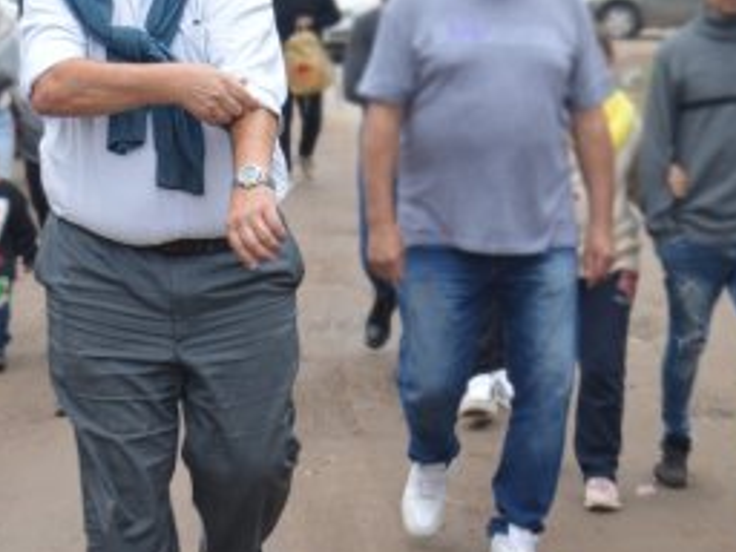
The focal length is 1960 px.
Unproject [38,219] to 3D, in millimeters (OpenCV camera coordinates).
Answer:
(-1800, -307, 10633)

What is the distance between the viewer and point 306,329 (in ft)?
31.5

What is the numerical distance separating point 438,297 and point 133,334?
1458 millimetres

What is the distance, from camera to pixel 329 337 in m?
9.39

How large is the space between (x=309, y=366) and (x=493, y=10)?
12.0ft

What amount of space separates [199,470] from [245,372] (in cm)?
28

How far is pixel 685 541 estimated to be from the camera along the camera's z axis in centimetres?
609

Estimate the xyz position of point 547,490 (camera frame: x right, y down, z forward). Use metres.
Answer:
(0.50, 0.60, 5.48)

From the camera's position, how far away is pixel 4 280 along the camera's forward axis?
869 centimetres

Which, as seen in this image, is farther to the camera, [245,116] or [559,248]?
[559,248]

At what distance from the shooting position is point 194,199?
416 centimetres

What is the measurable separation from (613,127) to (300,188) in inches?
342

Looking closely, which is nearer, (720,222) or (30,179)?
(720,222)

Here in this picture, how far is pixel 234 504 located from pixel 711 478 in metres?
2.88

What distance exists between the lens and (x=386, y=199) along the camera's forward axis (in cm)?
540

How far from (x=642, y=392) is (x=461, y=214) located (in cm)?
307

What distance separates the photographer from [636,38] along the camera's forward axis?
33.7 m

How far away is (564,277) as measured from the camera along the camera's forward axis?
17.8 feet

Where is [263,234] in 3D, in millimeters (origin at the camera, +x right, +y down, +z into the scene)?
(-207, -82, 3865)

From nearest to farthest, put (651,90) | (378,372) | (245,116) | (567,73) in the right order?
(245,116) < (567,73) < (651,90) < (378,372)

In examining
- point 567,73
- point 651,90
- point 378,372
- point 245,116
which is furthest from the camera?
point 378,372

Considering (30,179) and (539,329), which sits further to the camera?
(30,179)

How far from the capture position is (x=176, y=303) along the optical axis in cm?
421
